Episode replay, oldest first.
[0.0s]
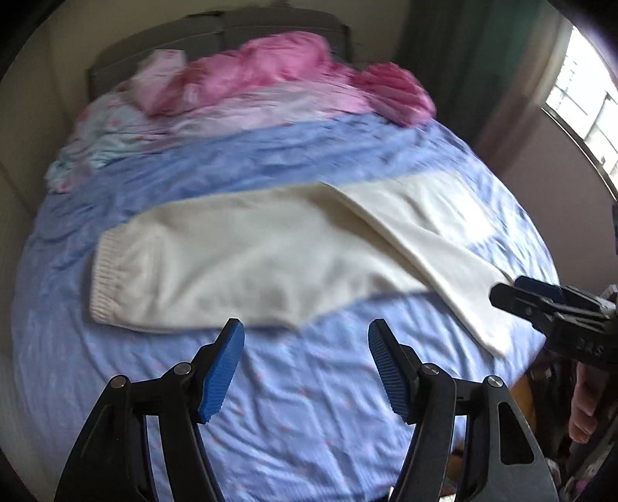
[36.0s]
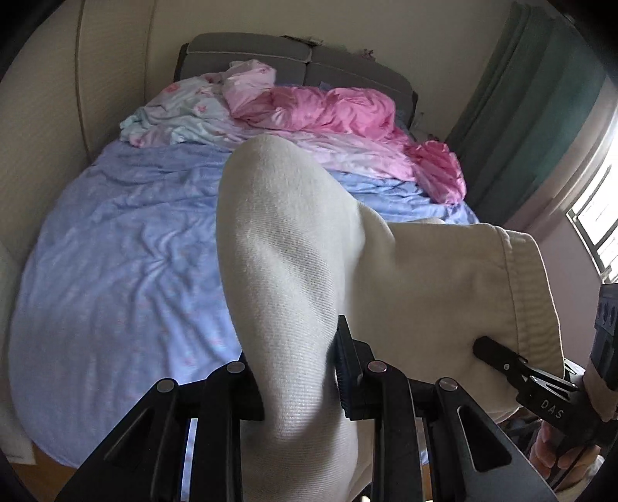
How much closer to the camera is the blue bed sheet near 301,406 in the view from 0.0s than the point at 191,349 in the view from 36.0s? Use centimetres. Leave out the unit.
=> 5.9
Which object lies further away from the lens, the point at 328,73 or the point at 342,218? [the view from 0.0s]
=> point at 328,73
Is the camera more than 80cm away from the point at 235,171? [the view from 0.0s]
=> no
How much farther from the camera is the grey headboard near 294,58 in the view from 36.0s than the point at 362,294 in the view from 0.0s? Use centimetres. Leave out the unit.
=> 84.1
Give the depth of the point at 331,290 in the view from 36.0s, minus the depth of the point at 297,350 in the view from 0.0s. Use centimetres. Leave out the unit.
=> -21.2
